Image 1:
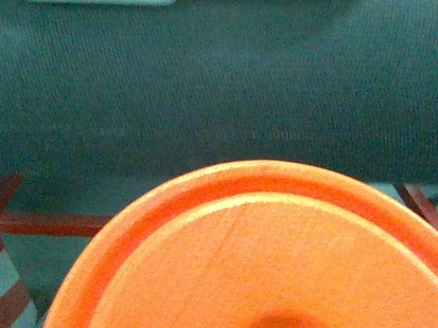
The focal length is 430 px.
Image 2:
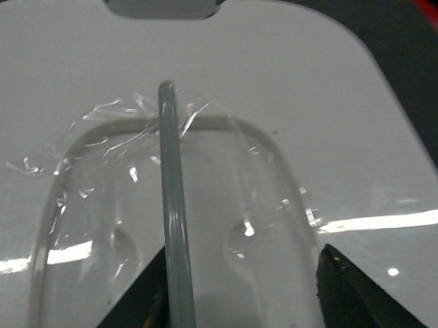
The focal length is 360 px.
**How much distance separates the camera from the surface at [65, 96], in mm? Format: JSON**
{"answer_mm": 156}

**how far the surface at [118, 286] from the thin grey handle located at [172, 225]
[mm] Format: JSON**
{"answer_mm": 47}

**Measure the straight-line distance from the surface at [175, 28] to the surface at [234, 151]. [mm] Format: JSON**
{"answer_mm": 84}

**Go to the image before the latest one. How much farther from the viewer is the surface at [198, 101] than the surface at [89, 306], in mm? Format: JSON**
{"answer_mm": 105}

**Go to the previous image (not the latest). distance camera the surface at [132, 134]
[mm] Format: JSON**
{"answer_mm": 177}

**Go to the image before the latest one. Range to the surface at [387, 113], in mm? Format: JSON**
{"answer_mm": 177}

